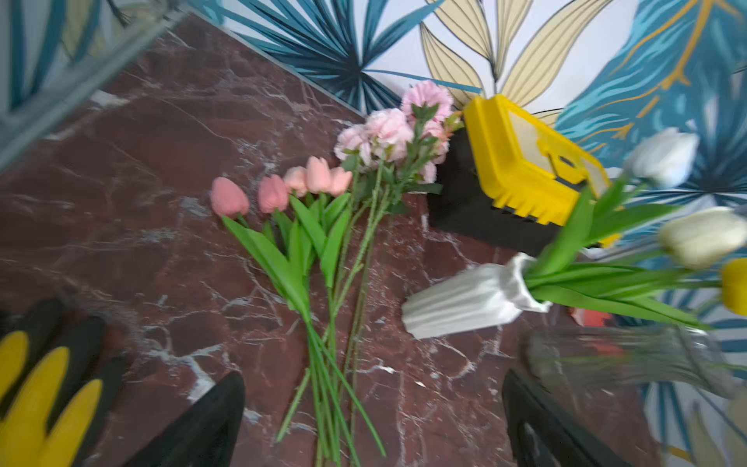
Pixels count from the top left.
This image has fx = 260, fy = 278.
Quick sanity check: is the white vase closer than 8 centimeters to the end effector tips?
No
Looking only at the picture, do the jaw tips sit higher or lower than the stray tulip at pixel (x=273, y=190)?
Lower
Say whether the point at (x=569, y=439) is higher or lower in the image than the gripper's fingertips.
Lower
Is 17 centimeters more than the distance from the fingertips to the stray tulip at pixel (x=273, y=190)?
No
